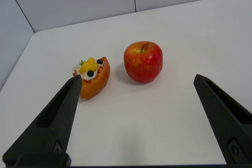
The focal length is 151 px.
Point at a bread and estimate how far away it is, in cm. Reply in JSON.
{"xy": [92, 76], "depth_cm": 29.0}
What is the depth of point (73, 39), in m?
0.495
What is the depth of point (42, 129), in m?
0.072
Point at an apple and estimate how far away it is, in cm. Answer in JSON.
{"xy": [142, 61], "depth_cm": 27.2}
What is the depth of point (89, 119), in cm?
27.1
